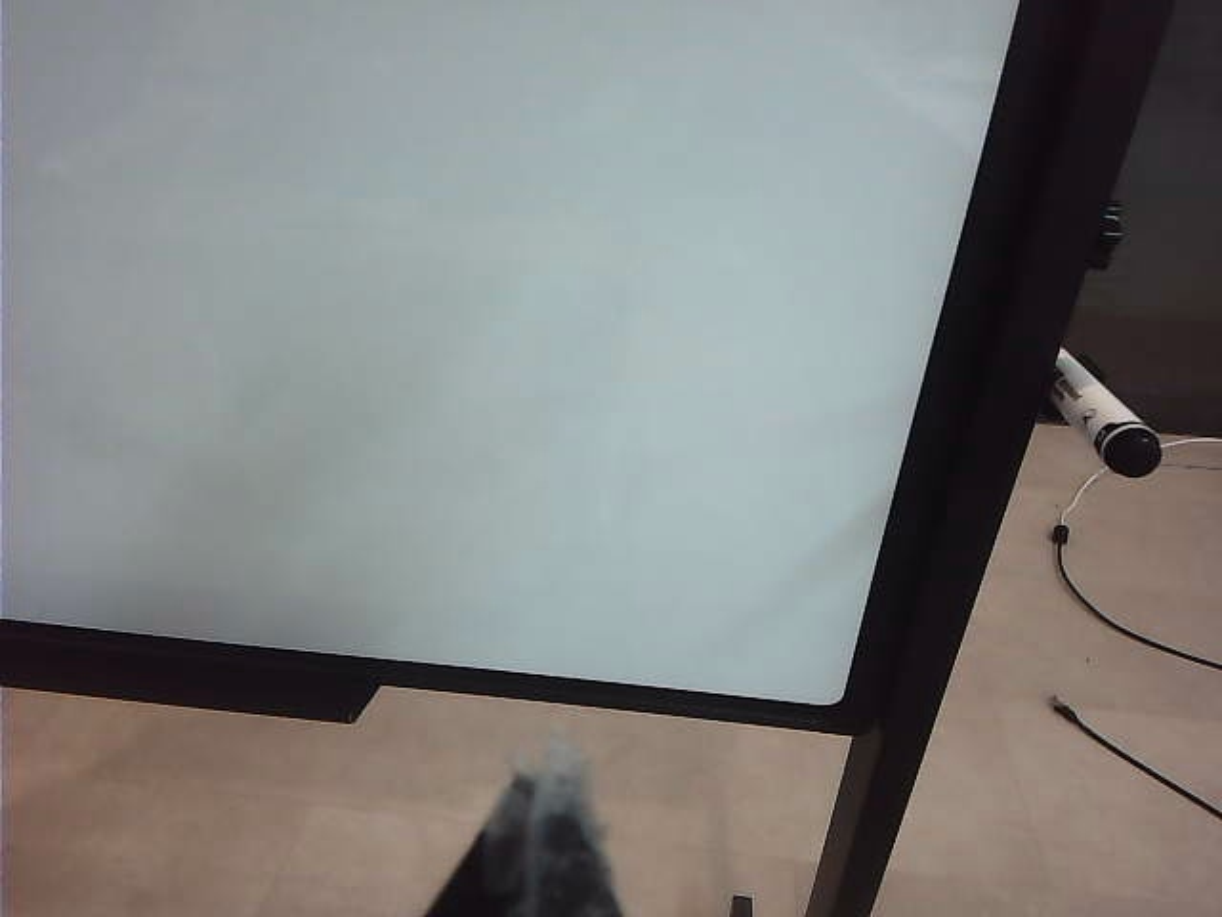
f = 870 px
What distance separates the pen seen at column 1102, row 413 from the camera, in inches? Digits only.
10.3
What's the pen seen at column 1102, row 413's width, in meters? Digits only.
0.015
